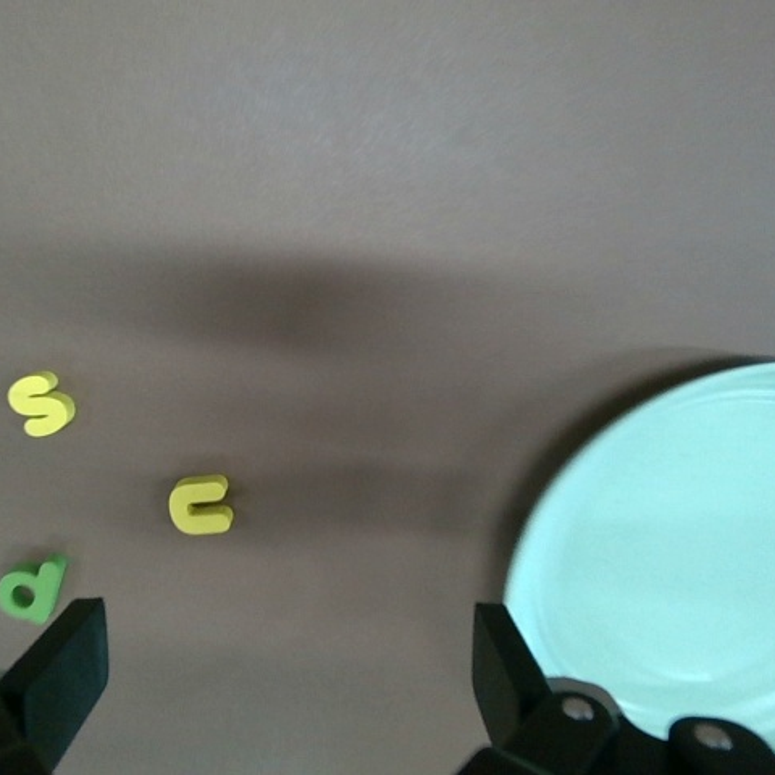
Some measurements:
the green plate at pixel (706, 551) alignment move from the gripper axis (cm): 17.1 to the right / 2.2 down
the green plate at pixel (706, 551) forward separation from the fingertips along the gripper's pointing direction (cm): 10.0
